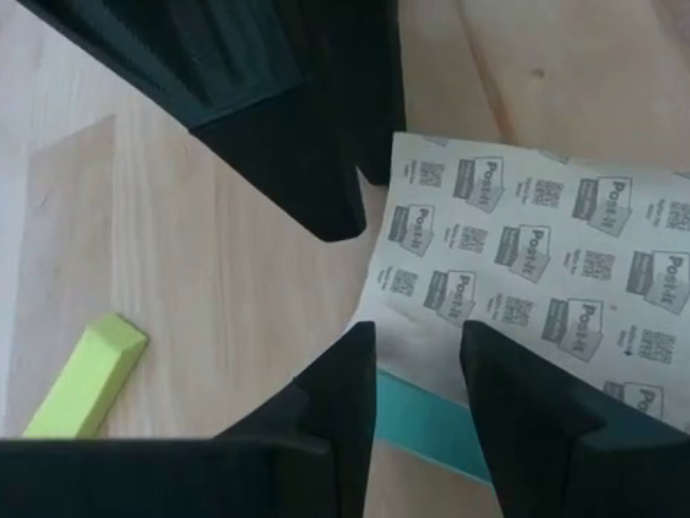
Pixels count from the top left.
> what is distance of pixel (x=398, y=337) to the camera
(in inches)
4.8 in.
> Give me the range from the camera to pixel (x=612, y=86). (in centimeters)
10.7 cm.
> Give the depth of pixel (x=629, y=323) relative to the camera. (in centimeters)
10.2 cm.
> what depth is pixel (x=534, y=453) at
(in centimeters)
6.7 cm.
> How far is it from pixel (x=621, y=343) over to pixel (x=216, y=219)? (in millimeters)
114 mm.
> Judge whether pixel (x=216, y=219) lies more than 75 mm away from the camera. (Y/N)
Y.
